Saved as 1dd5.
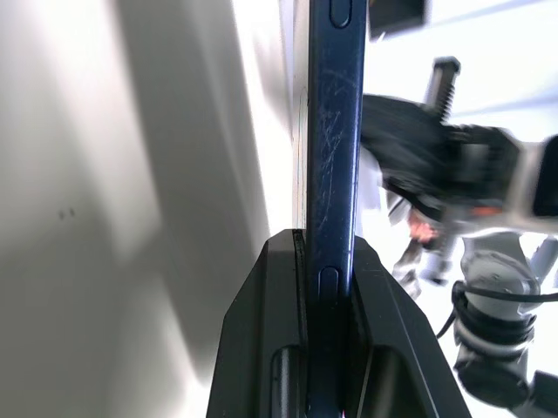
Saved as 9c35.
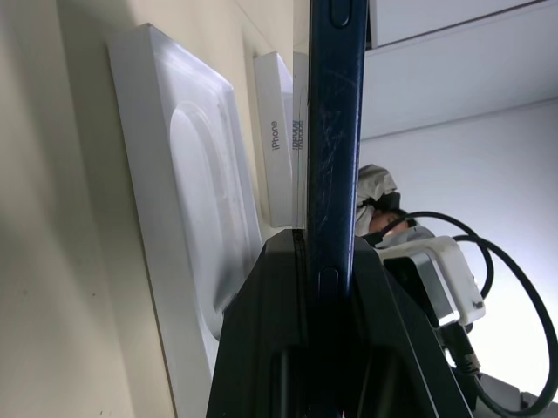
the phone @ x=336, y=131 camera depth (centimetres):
6
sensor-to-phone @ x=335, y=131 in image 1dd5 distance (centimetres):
6
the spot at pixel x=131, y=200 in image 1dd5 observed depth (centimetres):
9
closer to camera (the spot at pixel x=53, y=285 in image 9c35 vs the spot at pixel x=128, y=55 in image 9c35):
spot at pixel x=53, y=285 in image 9c35
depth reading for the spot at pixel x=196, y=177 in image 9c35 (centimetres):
20
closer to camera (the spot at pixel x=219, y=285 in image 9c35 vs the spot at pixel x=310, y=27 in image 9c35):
spot at pixel x=310, y=27 in image 9c35
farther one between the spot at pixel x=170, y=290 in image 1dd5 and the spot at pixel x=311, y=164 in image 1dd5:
spot at pixel x=170, y=290 in image 1dd5
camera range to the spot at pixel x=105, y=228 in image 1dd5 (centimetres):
8
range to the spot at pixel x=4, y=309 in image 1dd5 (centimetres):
6
